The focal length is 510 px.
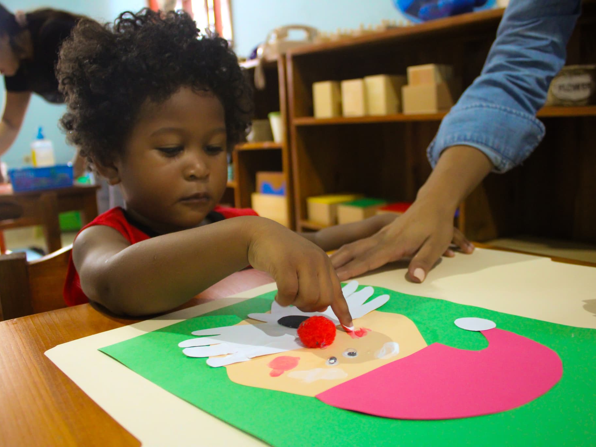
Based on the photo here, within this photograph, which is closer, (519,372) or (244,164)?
(519,372)

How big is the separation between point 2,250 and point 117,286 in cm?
281

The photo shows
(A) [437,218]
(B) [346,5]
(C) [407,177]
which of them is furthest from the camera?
(B) [346,5]

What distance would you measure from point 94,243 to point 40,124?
5.15 metres

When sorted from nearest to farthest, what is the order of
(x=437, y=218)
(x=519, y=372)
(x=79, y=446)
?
(x=79, y=446) < (x=519, y=372) < (x=437, y=218)

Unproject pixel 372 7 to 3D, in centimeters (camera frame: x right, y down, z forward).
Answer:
(36, -106, 247)

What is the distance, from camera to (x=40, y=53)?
1.82 meters

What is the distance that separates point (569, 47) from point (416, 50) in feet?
1.99

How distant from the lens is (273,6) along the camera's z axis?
326 centimetres

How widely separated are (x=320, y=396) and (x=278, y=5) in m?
3.21

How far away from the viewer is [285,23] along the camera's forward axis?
3.18 m

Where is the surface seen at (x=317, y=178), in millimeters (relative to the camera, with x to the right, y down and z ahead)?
(85, -199, 2258)

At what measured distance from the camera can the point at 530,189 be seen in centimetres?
177

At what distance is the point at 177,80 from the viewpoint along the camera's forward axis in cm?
83

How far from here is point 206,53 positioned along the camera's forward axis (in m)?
0.90

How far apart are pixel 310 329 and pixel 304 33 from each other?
2.94 meters

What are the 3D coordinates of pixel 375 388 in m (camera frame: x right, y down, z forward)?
(0.06, 0.12, 0.38)

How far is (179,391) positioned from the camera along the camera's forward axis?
39 centimetres

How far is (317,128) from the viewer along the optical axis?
7.34 feet

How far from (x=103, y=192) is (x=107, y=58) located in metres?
1.54

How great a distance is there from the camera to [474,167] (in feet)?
2.79

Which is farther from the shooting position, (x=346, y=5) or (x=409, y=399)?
(x=346, y=5)
